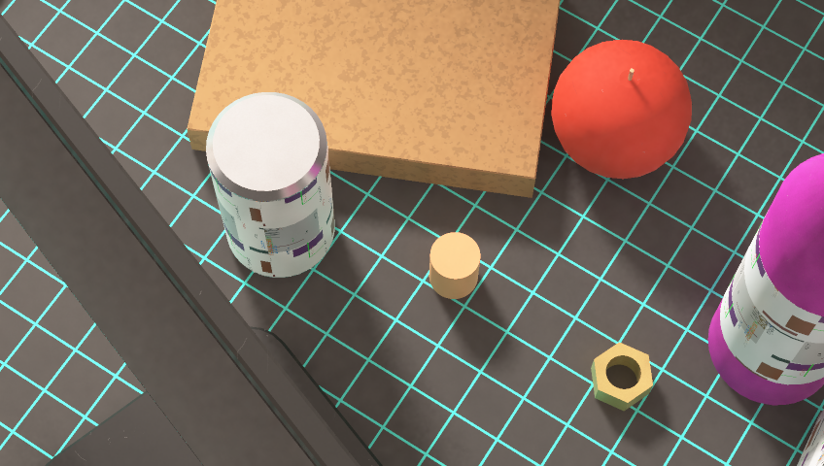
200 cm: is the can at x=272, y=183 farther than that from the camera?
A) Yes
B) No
B)
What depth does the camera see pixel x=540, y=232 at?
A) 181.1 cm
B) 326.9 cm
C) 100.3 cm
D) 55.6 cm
C)
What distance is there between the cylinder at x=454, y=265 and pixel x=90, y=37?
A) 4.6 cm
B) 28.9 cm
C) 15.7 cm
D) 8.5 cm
B)
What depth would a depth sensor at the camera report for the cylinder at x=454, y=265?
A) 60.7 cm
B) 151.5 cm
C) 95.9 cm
C)
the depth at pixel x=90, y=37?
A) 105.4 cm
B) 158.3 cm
A)
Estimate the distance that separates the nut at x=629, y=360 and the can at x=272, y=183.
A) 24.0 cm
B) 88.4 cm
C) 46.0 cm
A)
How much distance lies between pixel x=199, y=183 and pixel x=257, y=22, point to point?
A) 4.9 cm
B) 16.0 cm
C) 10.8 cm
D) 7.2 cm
C)
